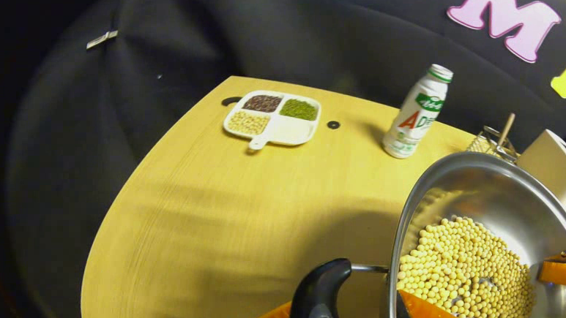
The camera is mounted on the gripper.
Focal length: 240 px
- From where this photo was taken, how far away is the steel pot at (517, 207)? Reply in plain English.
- The camera is 154 mm from the steel pot at (517, 207).
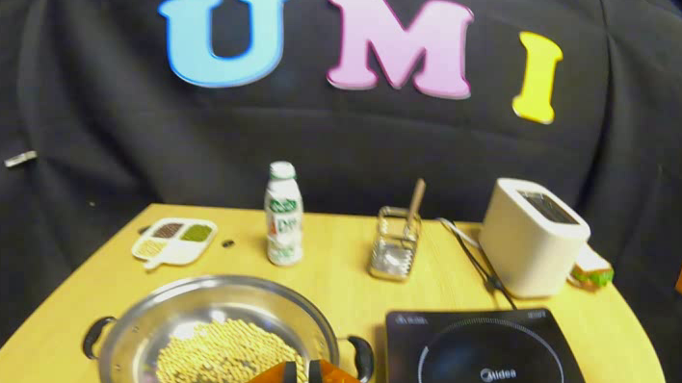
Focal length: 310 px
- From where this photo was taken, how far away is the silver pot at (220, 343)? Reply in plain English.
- The camera is 319 mm from the silver pot at (220, 343).
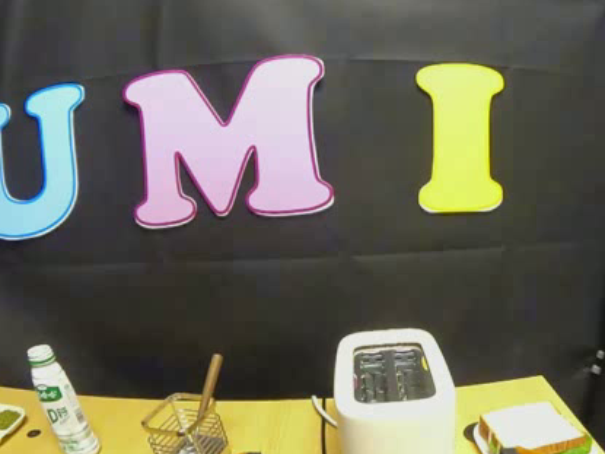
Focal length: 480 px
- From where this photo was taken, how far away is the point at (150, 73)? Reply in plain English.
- The camera is 782 mm from the point at (150, 73).
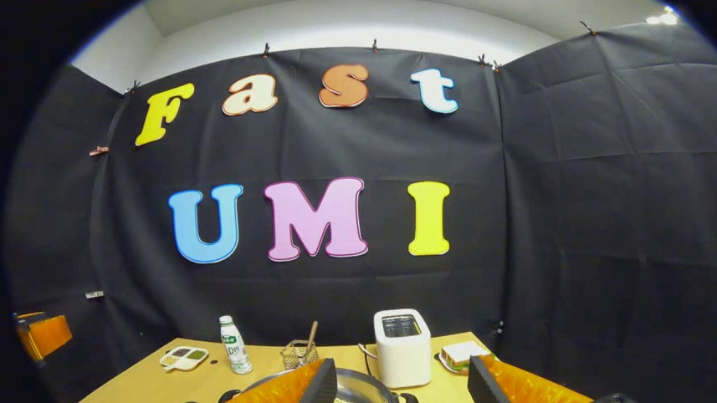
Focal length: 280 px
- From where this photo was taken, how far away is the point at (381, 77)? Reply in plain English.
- The camera is 1039 mm from the point at (381, 77).
